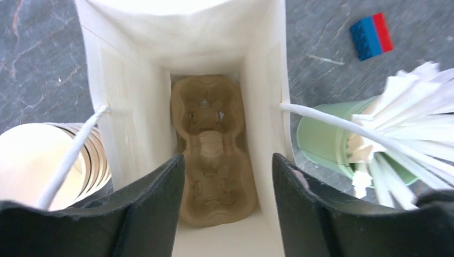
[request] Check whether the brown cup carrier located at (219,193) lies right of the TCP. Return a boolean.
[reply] False
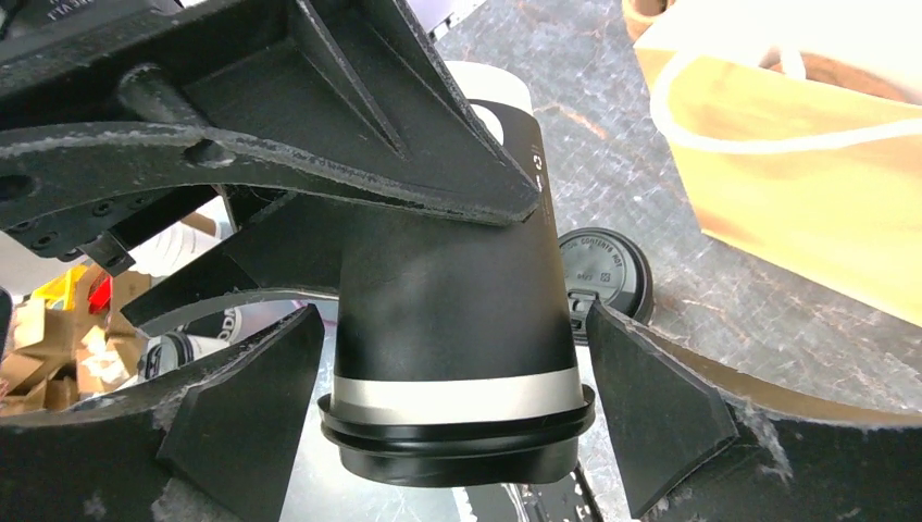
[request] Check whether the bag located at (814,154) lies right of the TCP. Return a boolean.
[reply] True
